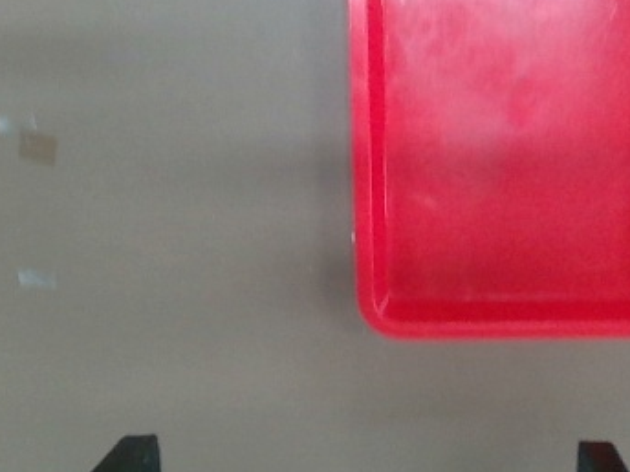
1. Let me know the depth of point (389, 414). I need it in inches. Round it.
25
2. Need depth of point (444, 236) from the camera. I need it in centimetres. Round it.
58
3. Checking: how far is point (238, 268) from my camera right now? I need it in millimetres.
609
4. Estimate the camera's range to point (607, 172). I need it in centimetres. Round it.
54
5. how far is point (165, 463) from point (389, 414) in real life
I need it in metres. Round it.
0.21
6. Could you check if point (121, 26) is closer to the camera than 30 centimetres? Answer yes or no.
No
